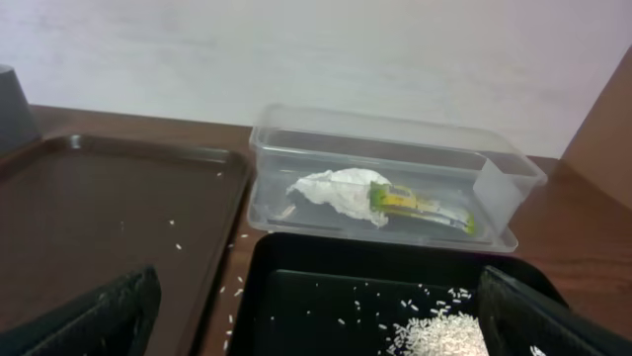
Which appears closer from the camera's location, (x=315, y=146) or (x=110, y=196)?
(x=110, y=196)

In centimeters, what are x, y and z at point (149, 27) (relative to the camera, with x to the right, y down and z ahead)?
(-26.9, -24.6, 52.4)

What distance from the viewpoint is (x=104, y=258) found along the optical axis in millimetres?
298

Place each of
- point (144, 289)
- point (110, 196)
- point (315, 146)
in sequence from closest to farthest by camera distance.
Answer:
point (144, 289), point (110, 196), point (315, 146)

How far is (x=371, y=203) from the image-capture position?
384 millimetres

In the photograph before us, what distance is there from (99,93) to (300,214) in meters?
0.467

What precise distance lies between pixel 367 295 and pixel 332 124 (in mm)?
356

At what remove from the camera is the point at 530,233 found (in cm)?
41.7

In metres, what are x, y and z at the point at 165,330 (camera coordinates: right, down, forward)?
(-0.114, 0.119, 0.245)

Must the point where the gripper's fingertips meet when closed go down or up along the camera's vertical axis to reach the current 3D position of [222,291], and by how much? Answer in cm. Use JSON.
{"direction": "down", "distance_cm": 6.8}

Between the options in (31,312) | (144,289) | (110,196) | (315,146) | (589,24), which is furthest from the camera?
(589,24)

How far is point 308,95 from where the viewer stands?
585 mm

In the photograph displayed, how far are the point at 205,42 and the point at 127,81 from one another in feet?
0.540

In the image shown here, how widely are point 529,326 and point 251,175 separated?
40.5 cm

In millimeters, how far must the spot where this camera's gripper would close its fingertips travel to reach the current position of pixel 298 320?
192

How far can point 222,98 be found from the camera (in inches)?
23.06

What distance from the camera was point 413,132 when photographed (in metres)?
0.610

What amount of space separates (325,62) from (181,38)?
24.5cm

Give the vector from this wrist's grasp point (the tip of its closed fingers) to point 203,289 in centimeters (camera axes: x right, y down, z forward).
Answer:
(-9.5, 6.4, 18.4)

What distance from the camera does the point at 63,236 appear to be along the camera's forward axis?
1.033 ft

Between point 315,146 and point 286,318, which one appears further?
point 315,146

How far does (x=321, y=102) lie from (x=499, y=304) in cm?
53.7

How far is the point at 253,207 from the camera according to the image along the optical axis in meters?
0.382

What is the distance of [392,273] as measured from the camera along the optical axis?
31.2 centimetres

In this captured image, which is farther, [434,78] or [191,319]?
[434,78]

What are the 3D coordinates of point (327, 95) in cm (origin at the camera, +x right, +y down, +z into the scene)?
(2.6, -14.7, 58.5)

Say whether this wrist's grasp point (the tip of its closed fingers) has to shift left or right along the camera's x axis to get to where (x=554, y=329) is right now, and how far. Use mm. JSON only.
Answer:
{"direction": "right", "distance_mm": 50}
